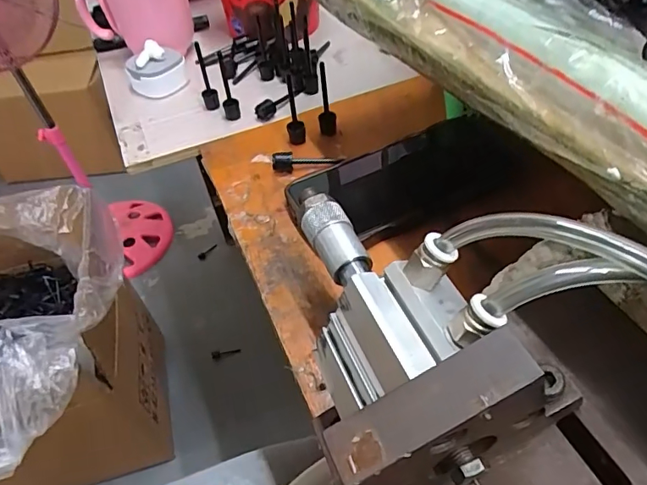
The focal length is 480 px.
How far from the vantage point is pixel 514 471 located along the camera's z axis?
0.632ft

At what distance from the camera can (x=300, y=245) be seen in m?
0.34

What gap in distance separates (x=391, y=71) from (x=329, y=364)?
15.75 inches

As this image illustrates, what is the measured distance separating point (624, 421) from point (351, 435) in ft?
0.39

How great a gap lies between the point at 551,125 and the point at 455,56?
0.210ft

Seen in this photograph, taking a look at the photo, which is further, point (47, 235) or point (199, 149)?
point (47, 235)

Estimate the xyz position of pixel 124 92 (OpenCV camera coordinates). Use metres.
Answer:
(-0.203, -0.153, 0.493)

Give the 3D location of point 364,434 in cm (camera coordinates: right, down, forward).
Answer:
(1.3, 6.1, 15.3)

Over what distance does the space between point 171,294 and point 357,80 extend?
0.87m

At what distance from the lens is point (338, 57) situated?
20.66 inches

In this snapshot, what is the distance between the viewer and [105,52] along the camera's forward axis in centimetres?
55.6

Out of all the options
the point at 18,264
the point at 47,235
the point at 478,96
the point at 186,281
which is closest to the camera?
the point at 478,96

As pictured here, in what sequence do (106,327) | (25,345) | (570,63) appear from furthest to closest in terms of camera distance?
(106,327)
(25,345)
(570,63)

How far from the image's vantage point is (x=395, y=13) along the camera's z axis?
26.3cm

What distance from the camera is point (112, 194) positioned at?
1484 mm

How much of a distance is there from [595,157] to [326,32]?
0.42m

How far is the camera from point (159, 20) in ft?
1.69

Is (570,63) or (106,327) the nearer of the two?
(570,63)

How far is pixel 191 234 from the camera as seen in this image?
4.405 feet

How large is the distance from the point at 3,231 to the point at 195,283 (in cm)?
49.2

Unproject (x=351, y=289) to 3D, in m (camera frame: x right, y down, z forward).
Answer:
(0.011, 0.019, 0.195)

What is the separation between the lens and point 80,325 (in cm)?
61.4

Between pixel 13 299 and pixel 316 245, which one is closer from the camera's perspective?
pixel 316 245
